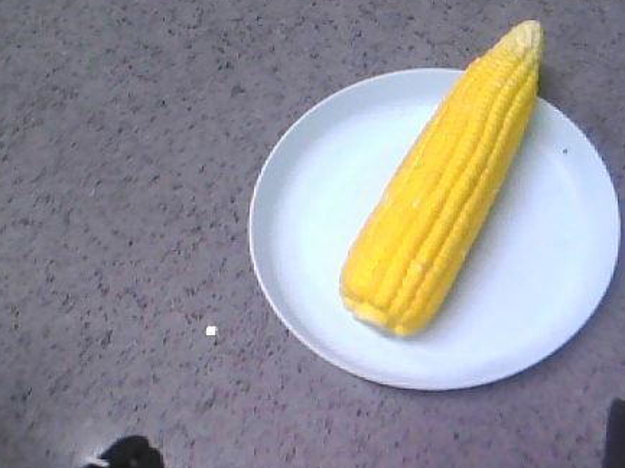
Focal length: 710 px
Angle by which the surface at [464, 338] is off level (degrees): 12
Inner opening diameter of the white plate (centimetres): 17
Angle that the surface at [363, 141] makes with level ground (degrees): 11
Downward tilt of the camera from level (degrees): 61
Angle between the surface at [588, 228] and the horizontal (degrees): 39
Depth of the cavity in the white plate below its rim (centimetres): 2
